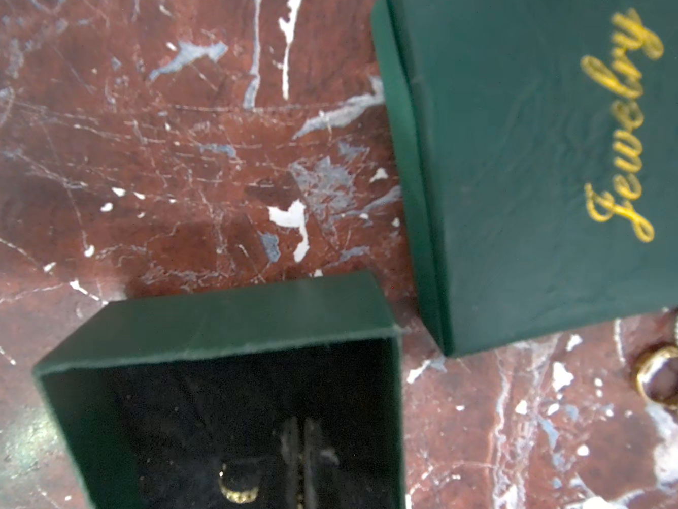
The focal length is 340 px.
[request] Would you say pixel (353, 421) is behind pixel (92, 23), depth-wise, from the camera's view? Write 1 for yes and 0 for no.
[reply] 1
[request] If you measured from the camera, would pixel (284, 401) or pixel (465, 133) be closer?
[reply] Pixel (465, 133)
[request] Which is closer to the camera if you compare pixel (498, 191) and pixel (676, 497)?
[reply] Pixel (498, 191)
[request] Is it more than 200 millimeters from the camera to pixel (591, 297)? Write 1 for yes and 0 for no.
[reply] 0
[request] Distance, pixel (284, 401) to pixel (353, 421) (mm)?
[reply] Approx. 23 millimeters
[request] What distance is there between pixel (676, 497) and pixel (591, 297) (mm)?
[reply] Approx. 103 millimeters
